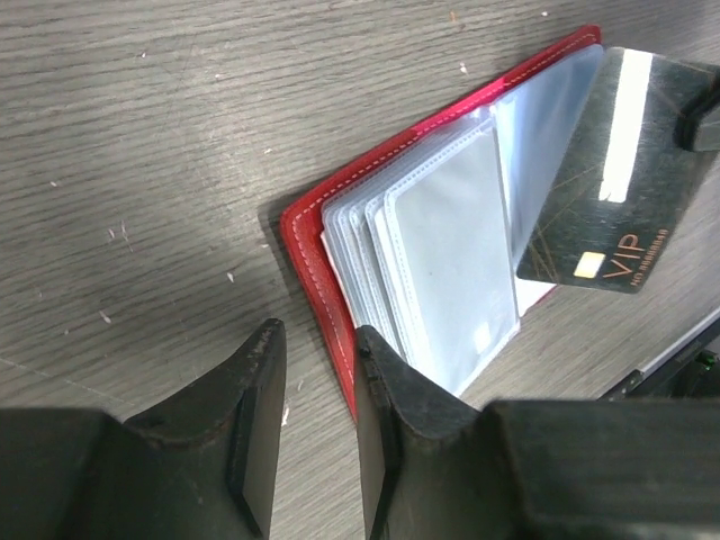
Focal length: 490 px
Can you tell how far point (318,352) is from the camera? 166 millimeters
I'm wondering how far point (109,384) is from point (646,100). 188 millimeters
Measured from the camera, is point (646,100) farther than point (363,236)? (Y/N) Y
